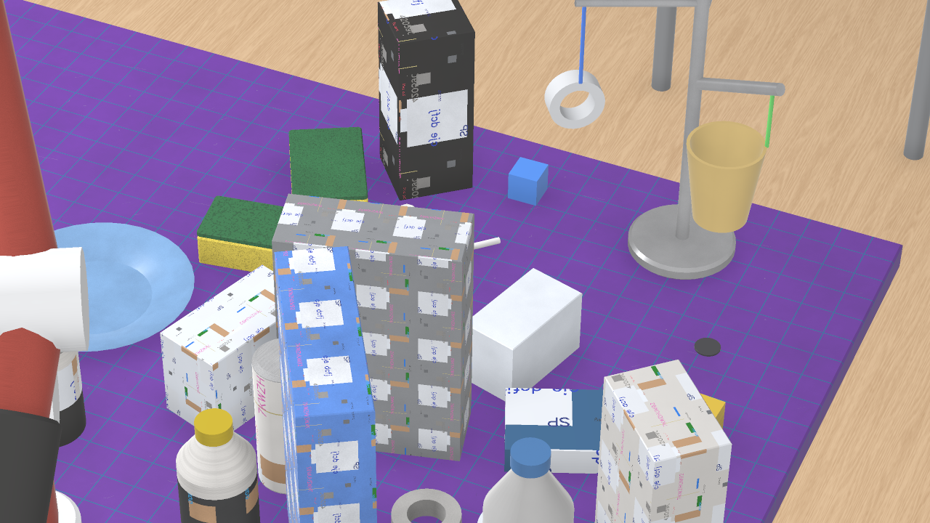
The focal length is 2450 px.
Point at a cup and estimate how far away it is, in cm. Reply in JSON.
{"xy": [724, 173], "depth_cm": 211.0}
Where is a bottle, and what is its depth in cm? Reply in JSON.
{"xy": [217, 473], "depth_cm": 190.7}
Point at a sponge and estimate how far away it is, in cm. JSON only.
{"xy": [328, 163], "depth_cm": 233.0}
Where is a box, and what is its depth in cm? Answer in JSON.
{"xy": [325, 390], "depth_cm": 172.7}
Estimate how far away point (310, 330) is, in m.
1.776
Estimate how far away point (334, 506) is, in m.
1.767
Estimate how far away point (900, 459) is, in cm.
296.3
